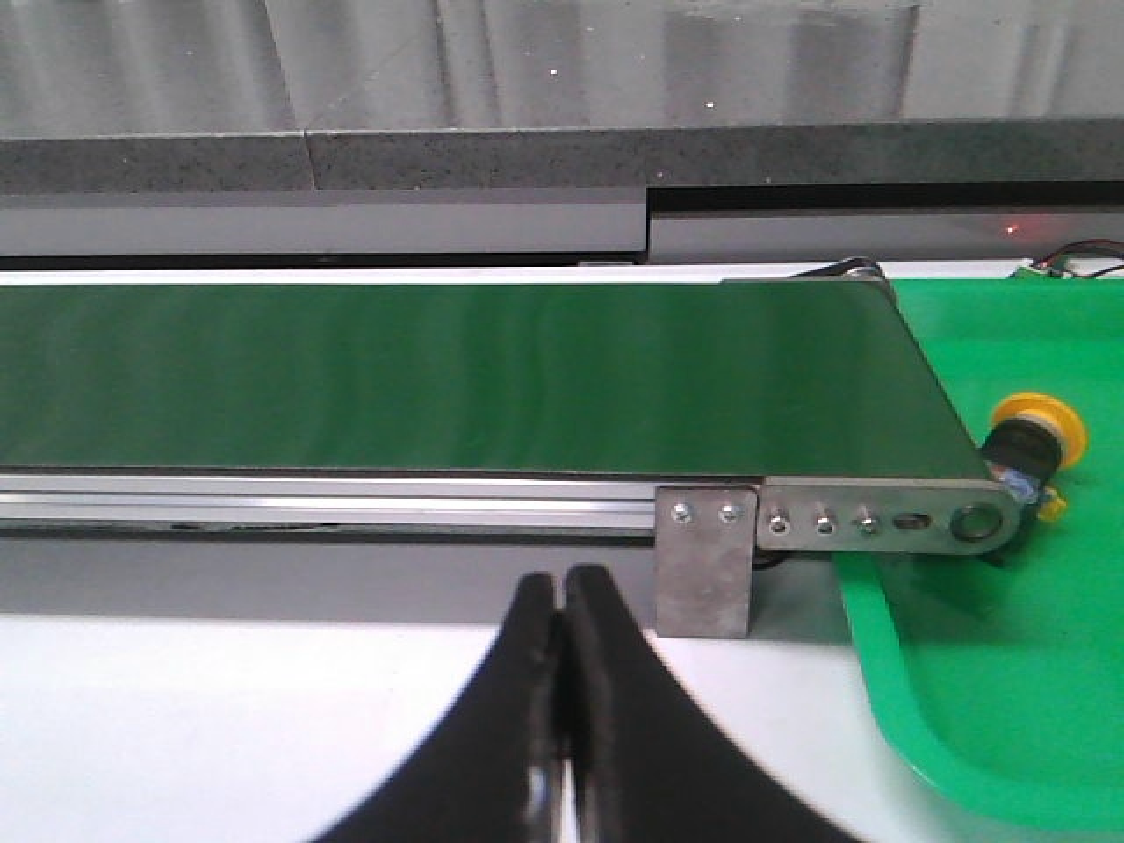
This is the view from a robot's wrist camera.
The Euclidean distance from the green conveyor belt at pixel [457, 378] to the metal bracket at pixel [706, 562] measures 12 cm.
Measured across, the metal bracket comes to 3 cm.
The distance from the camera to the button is 36 cm.
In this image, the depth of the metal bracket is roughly 30 cm.
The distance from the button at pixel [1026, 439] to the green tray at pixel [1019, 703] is 12 cm.
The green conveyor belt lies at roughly 35 cm from the camera.
